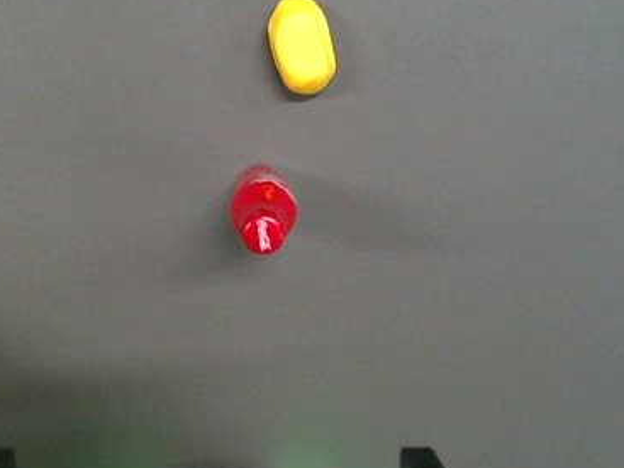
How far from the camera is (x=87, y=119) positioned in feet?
1.89

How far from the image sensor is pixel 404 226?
628mm

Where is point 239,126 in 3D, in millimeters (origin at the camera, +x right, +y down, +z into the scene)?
(-66, -98, 592)

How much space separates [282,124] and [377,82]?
3.65 inches

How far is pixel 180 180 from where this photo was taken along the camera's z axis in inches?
23.51

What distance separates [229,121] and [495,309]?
315mm

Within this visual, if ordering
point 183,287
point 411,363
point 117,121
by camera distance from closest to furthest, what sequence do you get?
point 117,121 → point 183,287 → point 411,363

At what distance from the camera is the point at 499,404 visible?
2.229 feet

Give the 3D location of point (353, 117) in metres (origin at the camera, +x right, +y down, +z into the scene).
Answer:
(0.036, -0.106, 0.601)

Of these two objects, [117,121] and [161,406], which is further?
[161,406]

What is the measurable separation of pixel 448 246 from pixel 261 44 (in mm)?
256

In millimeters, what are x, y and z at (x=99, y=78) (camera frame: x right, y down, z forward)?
(-191, -140, 569)

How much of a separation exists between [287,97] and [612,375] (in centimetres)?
42.7

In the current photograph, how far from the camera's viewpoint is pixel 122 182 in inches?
23.29

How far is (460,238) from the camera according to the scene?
637 millimetres

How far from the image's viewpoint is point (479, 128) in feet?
2.02

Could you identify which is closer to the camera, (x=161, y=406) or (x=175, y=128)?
(x=175, y=128)

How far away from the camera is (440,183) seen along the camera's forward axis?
2.043ft

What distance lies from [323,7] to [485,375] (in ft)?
1.27

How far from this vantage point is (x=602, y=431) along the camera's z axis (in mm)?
698

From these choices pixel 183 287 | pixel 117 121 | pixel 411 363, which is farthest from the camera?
pixel 411 363

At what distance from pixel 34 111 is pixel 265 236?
11.33 inches

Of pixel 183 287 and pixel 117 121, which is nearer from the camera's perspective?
pixel 117 121
